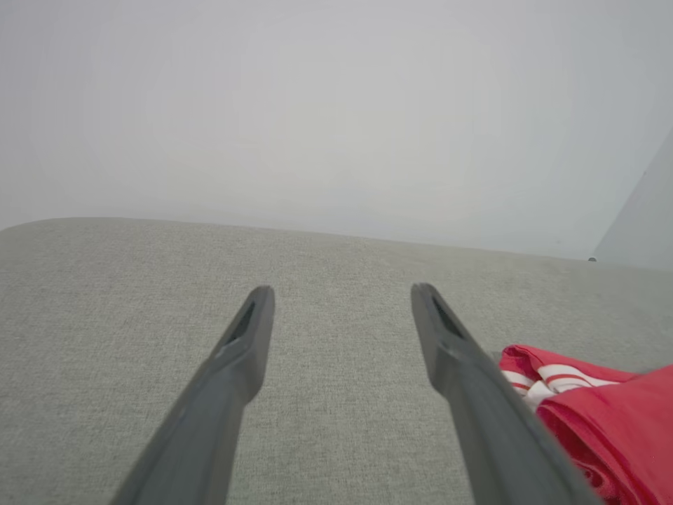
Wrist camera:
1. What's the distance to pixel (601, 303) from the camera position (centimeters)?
34.9 cm.
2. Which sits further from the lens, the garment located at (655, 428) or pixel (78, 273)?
Pixel (78, 273).
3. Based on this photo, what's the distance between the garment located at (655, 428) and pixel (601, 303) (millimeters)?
176 mm.
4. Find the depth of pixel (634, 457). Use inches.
7.2 in.
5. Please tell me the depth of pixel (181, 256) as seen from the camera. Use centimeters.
32.7 cm.
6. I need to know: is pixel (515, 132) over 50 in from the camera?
No.
